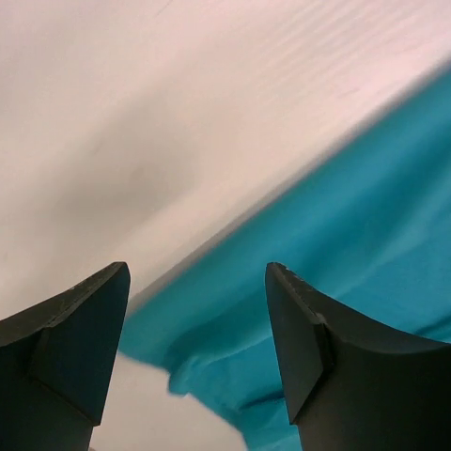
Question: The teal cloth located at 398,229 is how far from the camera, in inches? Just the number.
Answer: 8.7

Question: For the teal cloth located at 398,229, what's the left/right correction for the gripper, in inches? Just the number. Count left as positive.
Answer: -4.7

